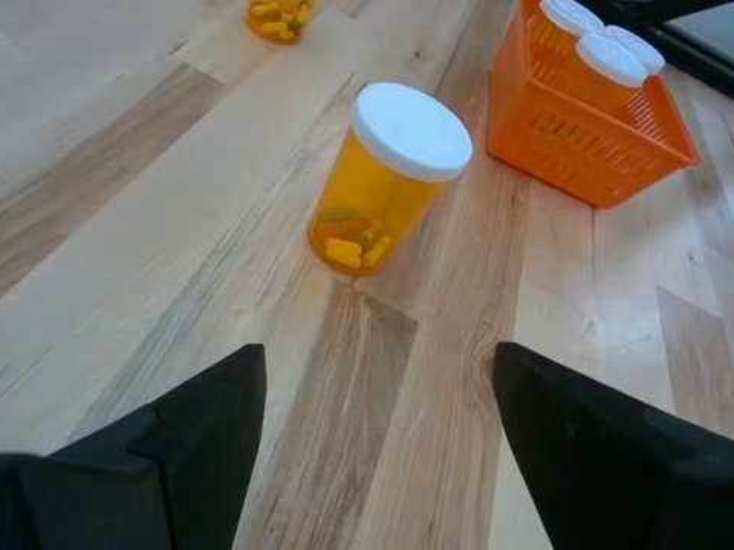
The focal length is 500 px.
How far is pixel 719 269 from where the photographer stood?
34.4 centimetres

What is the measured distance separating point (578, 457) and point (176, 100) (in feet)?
0.763

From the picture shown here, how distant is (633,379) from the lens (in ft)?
0.796

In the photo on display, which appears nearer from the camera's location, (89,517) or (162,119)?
(89,517)

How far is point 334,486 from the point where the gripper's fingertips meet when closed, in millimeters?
67

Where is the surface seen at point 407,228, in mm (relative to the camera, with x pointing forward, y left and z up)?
(195, -15, 18)

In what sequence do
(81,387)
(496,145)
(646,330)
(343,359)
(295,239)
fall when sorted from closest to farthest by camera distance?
1. (81,387)
2. (343,359)
3. (295,239)
4. (646,330)
5. (496,145)

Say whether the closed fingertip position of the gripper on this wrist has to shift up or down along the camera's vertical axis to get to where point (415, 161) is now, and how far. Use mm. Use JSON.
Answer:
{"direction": "up", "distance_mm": 57}

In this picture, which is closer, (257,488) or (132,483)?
(132,483)

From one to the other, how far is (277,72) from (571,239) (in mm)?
197

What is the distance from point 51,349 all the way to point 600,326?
24.3 centimetres

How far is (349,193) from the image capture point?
0.606 feet

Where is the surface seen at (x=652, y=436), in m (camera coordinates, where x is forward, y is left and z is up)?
(0.066, -0.037, -0.021)

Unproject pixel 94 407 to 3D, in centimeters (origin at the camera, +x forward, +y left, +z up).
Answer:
(14.1, 8.1, -3.9)

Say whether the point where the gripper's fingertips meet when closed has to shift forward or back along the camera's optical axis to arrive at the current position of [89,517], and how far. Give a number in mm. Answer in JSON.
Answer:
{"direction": "back", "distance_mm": 66}

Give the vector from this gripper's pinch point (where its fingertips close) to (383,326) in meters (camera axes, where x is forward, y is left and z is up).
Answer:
(0.093, -0.002, -0.001)

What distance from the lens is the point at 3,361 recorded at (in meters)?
0.138

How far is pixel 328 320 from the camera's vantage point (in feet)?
0.636

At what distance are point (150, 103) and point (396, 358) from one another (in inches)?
6.45

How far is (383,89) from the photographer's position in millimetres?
181

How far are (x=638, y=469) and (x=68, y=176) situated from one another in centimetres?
20.3

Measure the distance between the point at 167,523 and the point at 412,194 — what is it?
0.445ft

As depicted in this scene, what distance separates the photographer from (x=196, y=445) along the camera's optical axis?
67mm

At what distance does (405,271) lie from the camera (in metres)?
0.227

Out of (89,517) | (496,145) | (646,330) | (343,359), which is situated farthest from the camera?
(496,145)

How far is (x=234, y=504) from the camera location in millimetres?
84
